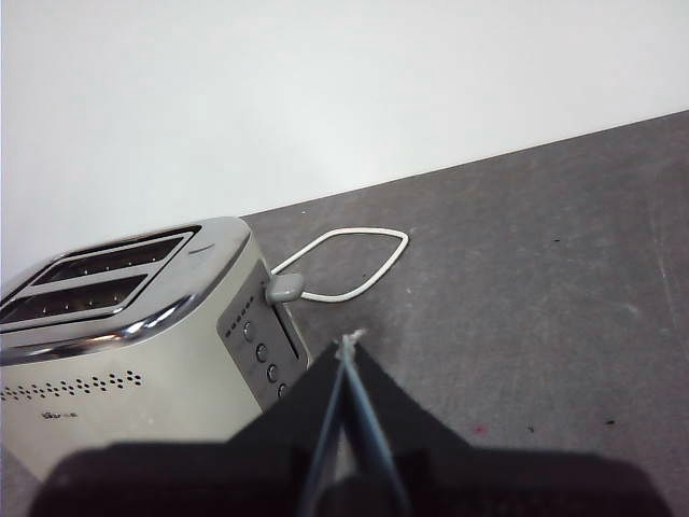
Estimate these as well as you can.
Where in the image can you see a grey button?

(x=282, y=287)

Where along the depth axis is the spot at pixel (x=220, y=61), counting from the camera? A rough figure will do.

76 centimeters

